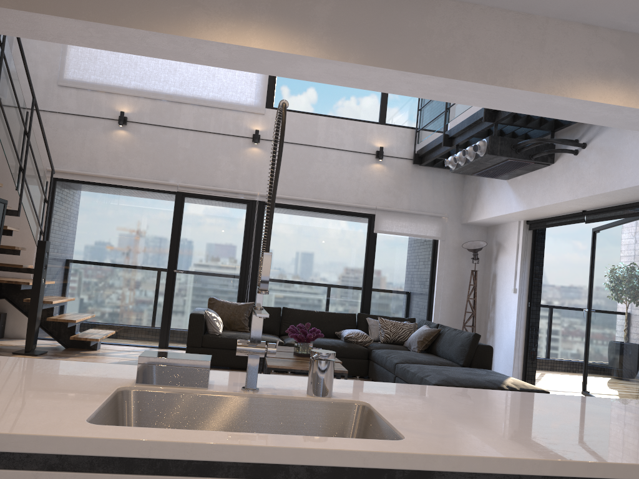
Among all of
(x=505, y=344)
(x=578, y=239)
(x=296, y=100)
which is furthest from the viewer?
(x=578, y=239)

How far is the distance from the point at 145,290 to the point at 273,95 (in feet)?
10.2

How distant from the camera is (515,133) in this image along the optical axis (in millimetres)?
6071

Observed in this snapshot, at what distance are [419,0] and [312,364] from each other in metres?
2.27

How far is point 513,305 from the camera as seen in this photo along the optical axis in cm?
692

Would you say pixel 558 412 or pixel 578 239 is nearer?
pixel 558 412

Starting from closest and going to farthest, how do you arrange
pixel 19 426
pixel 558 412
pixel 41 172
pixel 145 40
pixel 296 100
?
pixel 19 426, pixel 558 412, pixel 145 40, pixel 41 172, pixel 296 100

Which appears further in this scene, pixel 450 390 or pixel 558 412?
pixel 450 390

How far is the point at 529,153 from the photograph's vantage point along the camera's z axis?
220 inches

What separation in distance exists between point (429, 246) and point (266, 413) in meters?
6.47

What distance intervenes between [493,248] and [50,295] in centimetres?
584

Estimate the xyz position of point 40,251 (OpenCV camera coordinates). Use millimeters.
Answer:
(-2957, 32, 5872)

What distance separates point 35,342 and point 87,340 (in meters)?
0.66

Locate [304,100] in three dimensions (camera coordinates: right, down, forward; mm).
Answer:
(-201, -2024, 7600)

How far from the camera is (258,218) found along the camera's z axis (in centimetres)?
739

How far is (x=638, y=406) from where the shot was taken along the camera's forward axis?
1989mm

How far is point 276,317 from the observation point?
22.4 ft

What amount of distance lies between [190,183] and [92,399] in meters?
6.13

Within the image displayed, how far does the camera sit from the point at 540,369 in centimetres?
897

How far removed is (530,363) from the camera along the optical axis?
682cm

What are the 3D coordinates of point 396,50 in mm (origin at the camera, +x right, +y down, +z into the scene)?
(417, -1069, 2997)

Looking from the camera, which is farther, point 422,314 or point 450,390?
point 422,314

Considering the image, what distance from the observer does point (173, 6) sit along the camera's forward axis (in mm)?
2819
